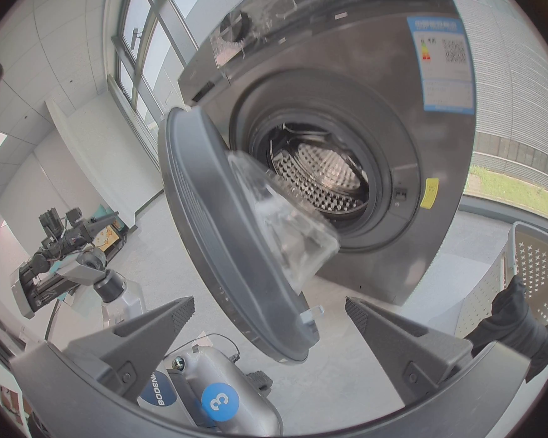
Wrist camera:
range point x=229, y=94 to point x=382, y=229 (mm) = 420
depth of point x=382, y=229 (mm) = 300
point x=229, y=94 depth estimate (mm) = 275
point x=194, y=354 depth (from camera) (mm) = 338
